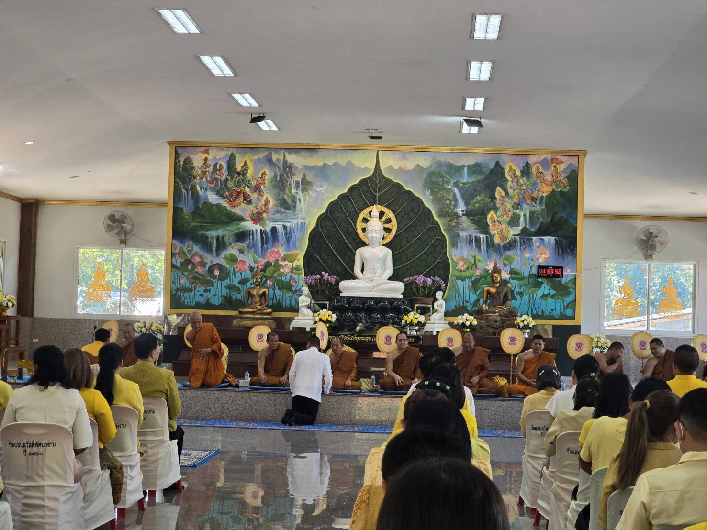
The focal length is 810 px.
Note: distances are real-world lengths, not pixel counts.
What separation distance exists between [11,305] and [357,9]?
370 inches

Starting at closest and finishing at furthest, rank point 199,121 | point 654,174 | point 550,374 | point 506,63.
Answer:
1. point 550,374
2. point 506,63
3. point 199,121
4. point 654,174

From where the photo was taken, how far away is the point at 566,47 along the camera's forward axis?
7.91 meters

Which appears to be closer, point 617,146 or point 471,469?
point 471,469

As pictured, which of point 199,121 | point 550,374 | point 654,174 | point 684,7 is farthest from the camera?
point 654,174

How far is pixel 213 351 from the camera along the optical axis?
32.1ft

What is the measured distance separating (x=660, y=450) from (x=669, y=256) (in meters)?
16.6

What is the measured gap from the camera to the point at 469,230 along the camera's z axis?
41.2 ft

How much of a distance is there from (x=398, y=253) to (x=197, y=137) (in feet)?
11.8

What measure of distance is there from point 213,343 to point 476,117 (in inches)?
177

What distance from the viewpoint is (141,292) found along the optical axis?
1820 centimetres

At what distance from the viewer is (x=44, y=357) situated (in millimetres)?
3811

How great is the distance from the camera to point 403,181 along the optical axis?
12.7m

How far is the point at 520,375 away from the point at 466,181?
387 centimetres

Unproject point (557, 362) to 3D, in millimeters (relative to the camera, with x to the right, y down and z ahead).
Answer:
(3034, 1456, 12016)

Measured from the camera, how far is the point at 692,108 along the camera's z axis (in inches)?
376

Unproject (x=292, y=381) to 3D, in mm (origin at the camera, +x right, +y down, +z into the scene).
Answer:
(-677, 1293, 8922)

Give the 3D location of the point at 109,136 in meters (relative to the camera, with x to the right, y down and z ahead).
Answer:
(-3.58, -1.89, 11.85)

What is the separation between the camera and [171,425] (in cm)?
550

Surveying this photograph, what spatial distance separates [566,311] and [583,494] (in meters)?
8.87

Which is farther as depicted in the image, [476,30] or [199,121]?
[199,121]

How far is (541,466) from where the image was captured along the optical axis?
5.16 m

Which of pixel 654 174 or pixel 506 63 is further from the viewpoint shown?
pixel 654 174
